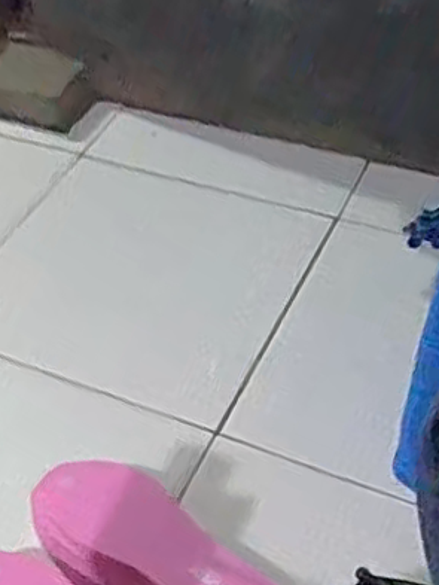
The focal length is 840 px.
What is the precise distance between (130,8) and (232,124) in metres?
0.214

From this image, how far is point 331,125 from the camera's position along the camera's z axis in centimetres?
121.0

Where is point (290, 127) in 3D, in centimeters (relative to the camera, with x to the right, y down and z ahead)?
(9.8, -23.0, 124.1)

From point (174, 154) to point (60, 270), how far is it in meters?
0.246

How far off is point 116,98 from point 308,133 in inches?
11.31

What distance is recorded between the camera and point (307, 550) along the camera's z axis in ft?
2.597

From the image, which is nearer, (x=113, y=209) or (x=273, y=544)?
(x=273, y=544)

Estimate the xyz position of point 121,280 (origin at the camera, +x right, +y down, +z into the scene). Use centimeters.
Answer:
(-14.4, -1.7, 123.4)

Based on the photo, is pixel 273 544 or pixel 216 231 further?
pixel 216 231

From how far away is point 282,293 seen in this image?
121.6 cm

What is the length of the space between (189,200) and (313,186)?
170 millimetres

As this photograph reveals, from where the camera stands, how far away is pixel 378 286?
1.188 metres

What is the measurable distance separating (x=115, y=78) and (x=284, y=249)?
0.357 meters

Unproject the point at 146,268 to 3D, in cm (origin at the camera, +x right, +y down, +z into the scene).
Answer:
(-10.7, -3.4, 123.4)

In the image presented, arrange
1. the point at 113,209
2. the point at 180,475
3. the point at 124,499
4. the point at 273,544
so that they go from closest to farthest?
the point at 124,499 < the point at 273,544 < the point at 180,475 < the point at 113,209

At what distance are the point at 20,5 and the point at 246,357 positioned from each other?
24.59 inches

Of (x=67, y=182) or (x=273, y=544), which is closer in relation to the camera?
(x=273, y=544)

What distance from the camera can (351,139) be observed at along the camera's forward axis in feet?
3.883

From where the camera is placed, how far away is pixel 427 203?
1.184m

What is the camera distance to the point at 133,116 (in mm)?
1283

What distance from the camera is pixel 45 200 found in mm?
1206

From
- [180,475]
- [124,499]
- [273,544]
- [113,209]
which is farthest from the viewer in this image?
[113,209]

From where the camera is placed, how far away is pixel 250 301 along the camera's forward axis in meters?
1.251
